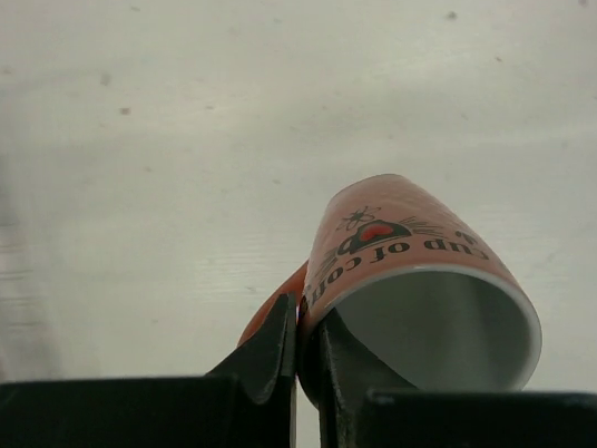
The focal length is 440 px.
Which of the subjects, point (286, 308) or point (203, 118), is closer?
point (286, 308)

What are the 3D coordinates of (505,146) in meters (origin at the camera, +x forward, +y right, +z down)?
(0.287, 0.137, -0.051)

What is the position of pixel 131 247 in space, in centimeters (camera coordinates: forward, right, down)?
(37.4, -14.1, 2.0)

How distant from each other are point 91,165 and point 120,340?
0.528 ft

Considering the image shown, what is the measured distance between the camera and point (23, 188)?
38.2cm

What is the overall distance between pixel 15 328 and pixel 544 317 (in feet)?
1.554

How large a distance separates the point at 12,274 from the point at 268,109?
29.4cm

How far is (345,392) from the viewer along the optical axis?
0.069m

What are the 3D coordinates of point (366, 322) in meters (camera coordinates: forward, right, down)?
(0.164, 0.026, 0.037)

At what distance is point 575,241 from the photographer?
29.2cm

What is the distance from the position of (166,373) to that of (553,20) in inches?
15.95

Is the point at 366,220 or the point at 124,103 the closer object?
the point at 366,220

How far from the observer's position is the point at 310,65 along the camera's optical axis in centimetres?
30.1

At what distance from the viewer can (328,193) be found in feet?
1.058

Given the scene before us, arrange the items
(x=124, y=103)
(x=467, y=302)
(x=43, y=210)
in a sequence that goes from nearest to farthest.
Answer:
(x=467, y=302)
(x=124, y=103)
(x=43, y=210)

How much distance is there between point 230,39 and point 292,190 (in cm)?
11.3

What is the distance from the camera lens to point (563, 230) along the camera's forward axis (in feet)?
0.958

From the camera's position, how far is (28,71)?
1.150ft

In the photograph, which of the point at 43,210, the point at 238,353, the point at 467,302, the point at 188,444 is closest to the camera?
the point at 188,444

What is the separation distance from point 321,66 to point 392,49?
48mm

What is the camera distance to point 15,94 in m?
0.359

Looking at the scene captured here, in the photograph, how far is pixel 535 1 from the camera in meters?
0.260

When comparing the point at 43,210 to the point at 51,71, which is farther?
the point at 43,210
